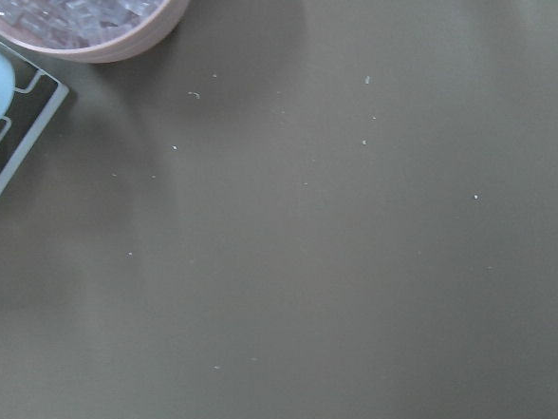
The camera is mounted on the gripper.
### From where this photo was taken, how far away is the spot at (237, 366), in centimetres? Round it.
41 centimeters

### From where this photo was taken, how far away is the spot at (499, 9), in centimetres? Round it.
41 centimeters

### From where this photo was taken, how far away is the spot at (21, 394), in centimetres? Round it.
43 centimeters

